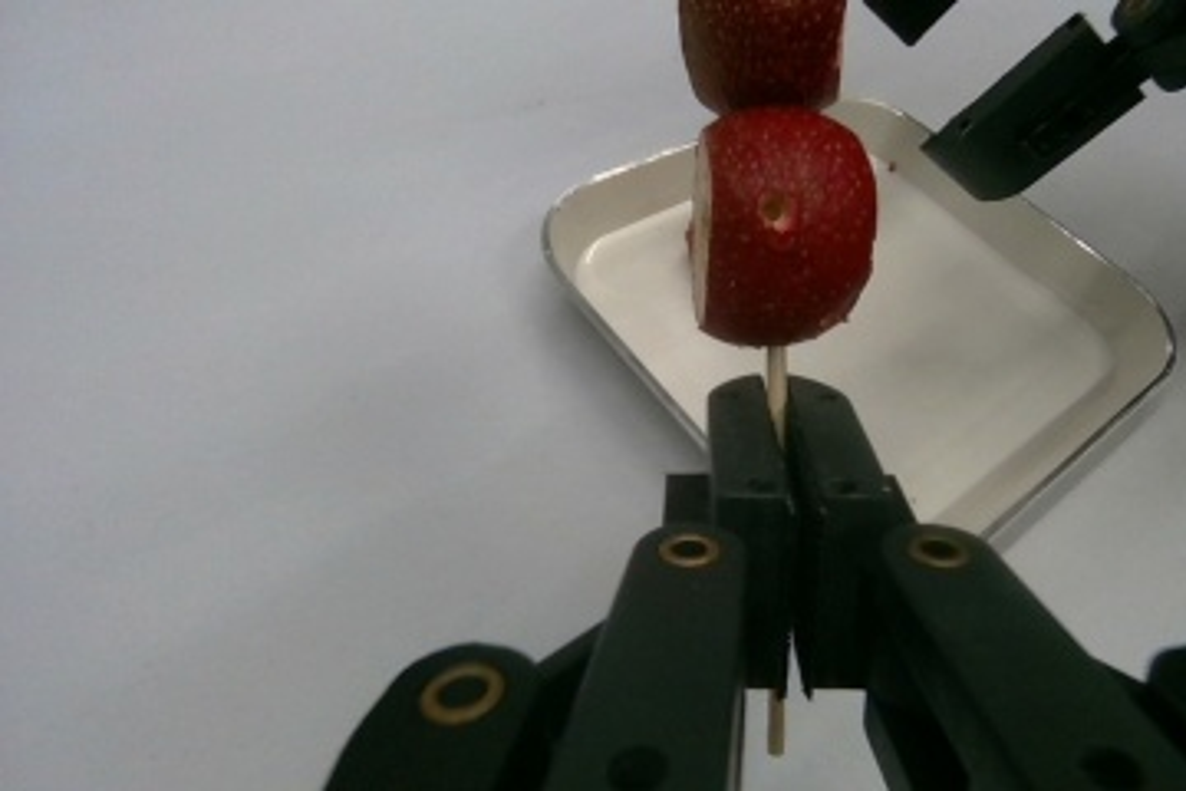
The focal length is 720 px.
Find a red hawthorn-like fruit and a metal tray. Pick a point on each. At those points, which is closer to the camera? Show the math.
Red hawthorn-like fruit: pixel (782, 229), depth: about 8.4 cm
Metal tray: pixel (996, 357), depth: about 21.9 cm
Comparison: 8.4 < 21.9
Closer: red hawthorn-like fruit
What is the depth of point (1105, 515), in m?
0.192
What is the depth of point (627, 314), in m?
0.211
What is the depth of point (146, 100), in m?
0.246
